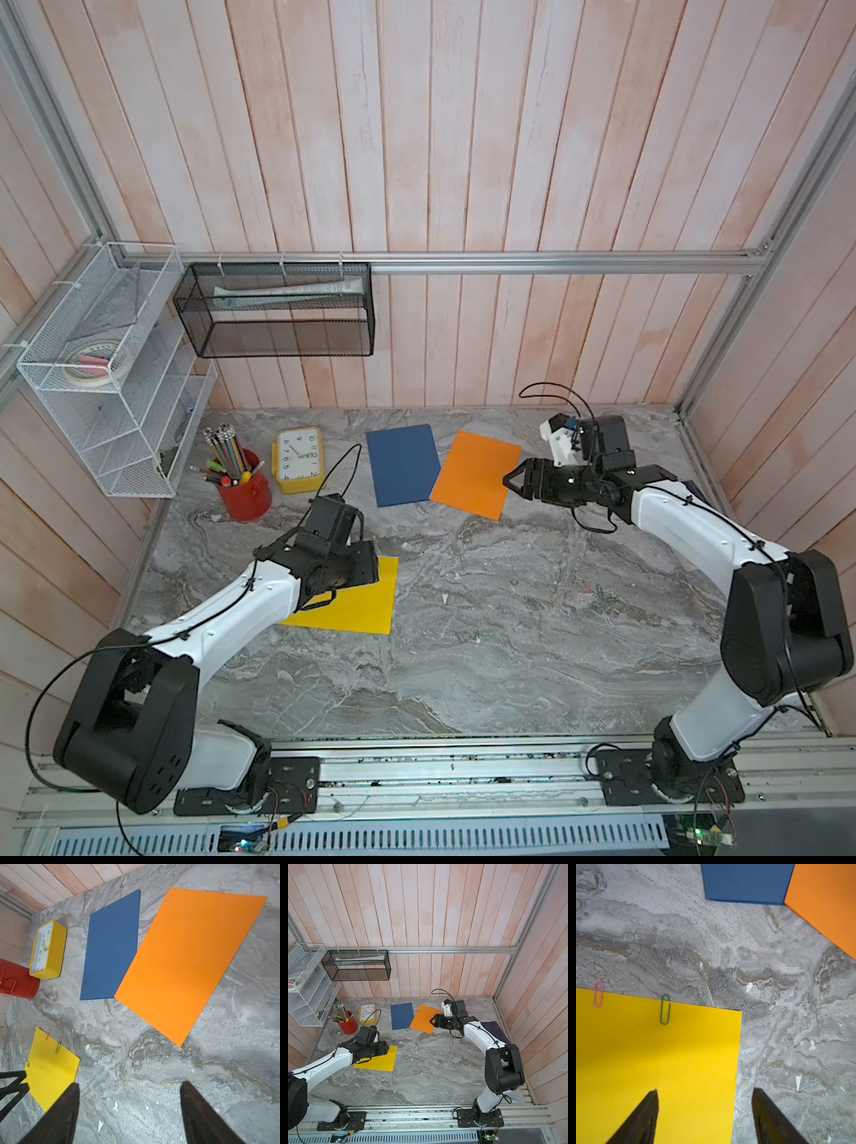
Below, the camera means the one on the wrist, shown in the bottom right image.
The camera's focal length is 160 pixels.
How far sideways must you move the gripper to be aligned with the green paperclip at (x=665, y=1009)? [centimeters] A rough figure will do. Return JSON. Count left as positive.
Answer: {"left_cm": 4}
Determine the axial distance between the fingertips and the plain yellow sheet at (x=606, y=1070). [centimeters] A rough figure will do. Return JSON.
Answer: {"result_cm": 4}
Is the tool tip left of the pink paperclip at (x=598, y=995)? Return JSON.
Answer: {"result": false}
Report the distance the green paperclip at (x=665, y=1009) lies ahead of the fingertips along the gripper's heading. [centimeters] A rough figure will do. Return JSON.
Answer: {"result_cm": 8}
